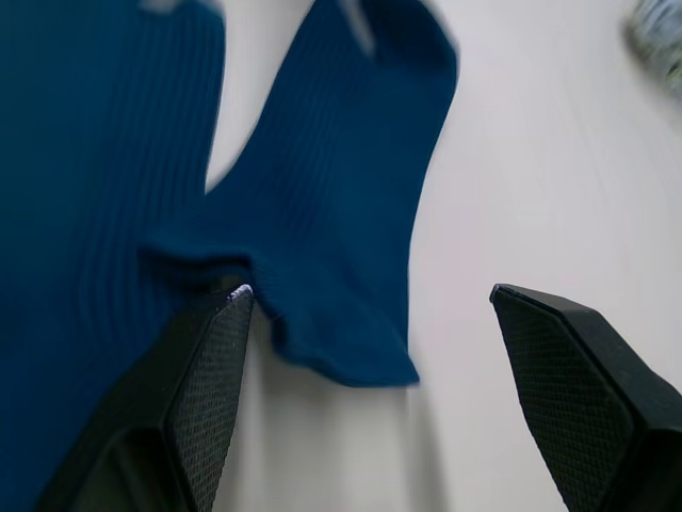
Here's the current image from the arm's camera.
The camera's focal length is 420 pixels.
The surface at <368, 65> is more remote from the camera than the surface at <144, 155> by 68 millimeters.
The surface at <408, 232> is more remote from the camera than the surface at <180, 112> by 34 millimeters.
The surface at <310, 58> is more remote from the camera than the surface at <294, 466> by 55 millimeters.
